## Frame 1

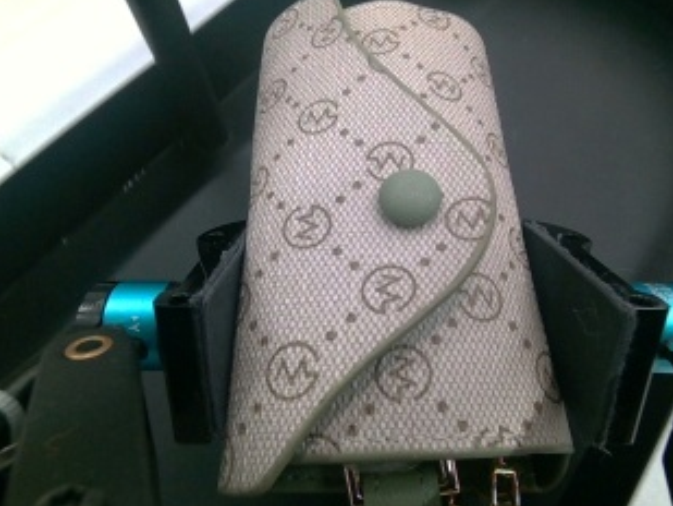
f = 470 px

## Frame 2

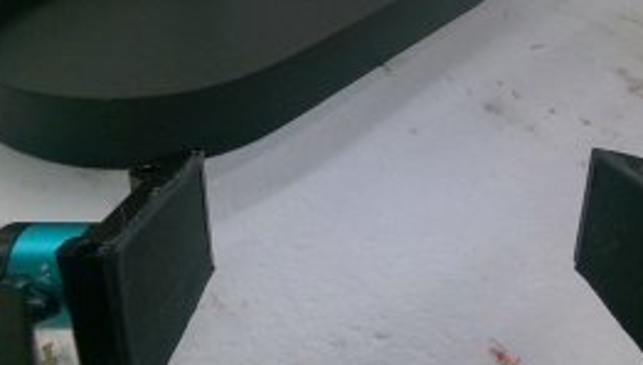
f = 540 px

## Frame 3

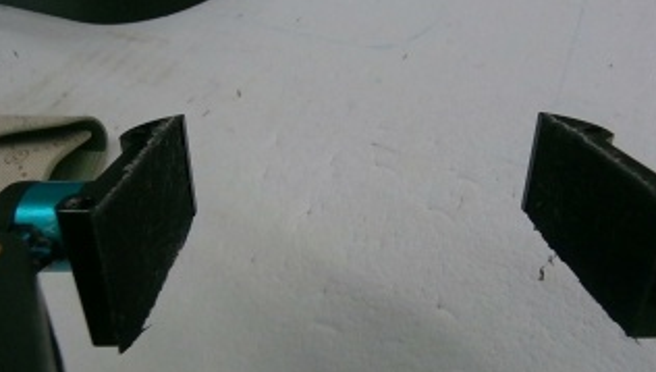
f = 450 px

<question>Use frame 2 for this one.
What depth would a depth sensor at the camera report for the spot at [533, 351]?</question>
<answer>Close to 146 mm.</answer>
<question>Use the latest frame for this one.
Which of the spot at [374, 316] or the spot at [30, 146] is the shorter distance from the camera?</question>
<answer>The spot at [374, 316], by the look of it.</answer>
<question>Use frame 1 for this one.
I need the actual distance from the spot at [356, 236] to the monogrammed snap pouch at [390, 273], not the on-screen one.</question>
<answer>Around 8 mm.</answer>
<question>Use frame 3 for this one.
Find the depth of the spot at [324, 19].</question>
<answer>The depth is 260 mm.</answer>
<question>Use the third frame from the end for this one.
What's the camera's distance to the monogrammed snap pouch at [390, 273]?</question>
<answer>It's about 68 mm away.</answer>
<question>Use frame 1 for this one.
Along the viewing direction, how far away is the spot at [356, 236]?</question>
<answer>Somewhere near 71 mm.</answer>
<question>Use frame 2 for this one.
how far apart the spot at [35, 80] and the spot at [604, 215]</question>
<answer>My estimate is 206 mm.</answer>
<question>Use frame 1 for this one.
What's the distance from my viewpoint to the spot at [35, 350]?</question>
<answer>Close to 130 mm.</answer>
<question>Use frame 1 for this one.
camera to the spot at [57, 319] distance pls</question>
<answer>Roughly 133 mm.</answer>
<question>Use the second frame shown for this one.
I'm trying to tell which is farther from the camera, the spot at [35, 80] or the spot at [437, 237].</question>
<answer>The more distant is the spot at [35, 80].</answer>
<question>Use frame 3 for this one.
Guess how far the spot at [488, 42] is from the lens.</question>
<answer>About 233 mm from the camera.</answer>
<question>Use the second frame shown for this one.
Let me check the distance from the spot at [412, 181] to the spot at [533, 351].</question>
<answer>69 mm</answer>
